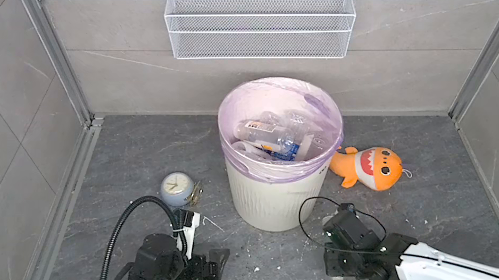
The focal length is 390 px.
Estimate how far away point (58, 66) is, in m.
1.070
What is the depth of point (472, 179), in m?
1.081
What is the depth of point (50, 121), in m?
1.067
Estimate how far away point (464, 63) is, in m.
1.109
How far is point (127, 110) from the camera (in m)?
1.248
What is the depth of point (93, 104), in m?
1.231
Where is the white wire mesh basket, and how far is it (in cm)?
(221, 28), 95.2 cm
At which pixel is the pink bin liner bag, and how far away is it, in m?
(273, 130), 0.849 m
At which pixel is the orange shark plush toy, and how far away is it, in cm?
(375, 169), 99.9 cm
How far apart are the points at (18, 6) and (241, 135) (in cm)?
61.2
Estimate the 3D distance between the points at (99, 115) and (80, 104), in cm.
6.8
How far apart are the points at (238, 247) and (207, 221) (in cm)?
10.7
